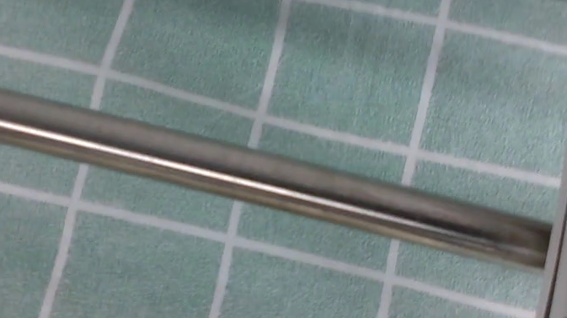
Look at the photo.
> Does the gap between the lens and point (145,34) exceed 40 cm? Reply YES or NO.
NO
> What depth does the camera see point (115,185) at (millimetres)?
232
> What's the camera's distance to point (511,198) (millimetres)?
225
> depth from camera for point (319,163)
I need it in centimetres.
23.1
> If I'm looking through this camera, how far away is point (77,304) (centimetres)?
22.5
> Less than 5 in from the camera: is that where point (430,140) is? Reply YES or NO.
NO
